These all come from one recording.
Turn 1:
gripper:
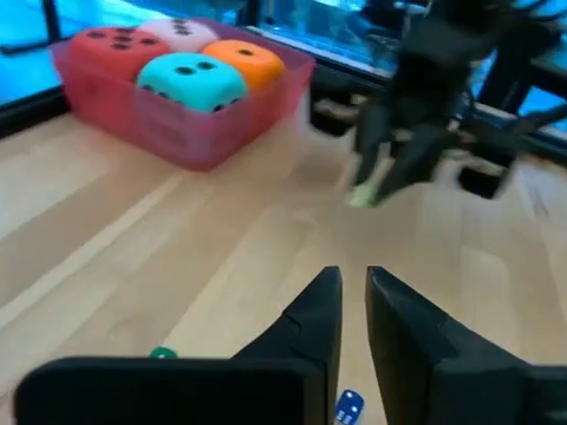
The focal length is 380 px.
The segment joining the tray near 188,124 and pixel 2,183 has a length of 15.9cm.
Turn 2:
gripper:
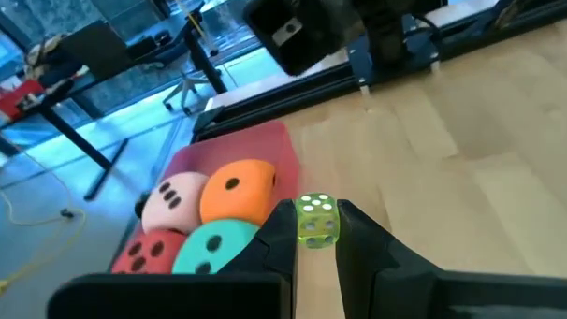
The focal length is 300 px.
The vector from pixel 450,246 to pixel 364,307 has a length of 25.1cm.
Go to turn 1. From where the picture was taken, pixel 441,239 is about 36.9cm away.
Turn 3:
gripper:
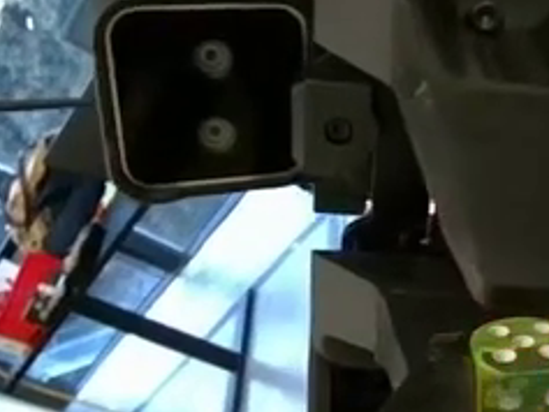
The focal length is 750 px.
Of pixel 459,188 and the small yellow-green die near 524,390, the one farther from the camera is pixel 459,188.
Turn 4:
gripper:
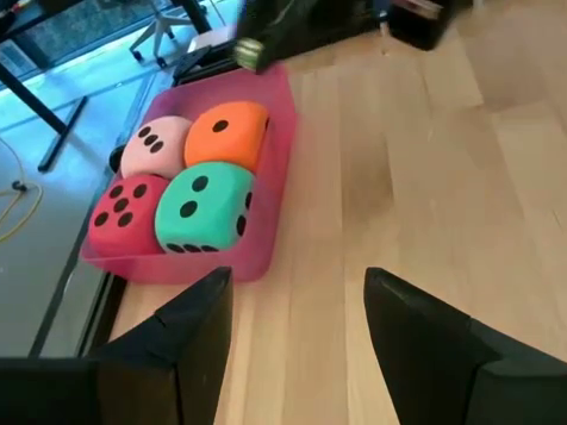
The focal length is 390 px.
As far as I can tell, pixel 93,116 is 257.0cm from the camera.
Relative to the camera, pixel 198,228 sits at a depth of 30.8cm.
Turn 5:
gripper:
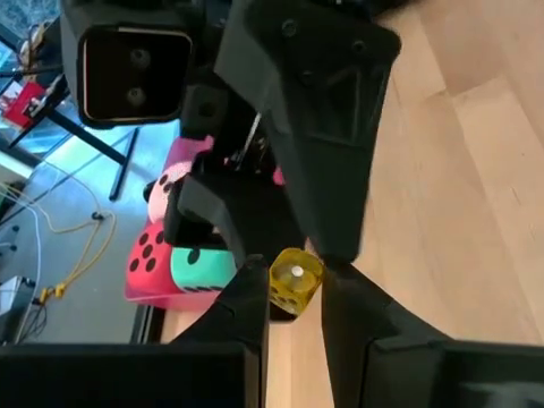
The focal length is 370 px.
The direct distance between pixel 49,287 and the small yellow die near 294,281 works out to 316.8cm.
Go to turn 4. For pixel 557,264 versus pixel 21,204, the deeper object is pixel 21,204.
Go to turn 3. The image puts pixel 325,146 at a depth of 18.9cm.
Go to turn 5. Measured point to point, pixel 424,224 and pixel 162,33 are 26.4cm apart.
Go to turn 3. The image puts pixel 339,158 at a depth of 19.0cm.
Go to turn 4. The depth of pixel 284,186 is 40.7cm.
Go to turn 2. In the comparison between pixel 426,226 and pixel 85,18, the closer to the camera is pixel 426,226.
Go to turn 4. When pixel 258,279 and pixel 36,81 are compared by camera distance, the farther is pixel 36,81.
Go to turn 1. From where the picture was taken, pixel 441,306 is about 30.3cm away.
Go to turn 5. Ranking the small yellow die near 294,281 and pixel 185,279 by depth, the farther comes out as pixel 185,279.
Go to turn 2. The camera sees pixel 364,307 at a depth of 6.8cm.
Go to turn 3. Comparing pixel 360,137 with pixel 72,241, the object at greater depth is pixel 72,241.
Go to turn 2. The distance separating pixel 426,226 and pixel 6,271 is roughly 292.2cm.
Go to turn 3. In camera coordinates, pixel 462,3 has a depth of 13.7cm.
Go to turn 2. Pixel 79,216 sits 224.3cm from the camera.
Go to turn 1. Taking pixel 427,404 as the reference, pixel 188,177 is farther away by 32.0cm.
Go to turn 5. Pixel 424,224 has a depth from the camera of 32.4cm.
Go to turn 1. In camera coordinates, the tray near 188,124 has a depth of 34.9cm.
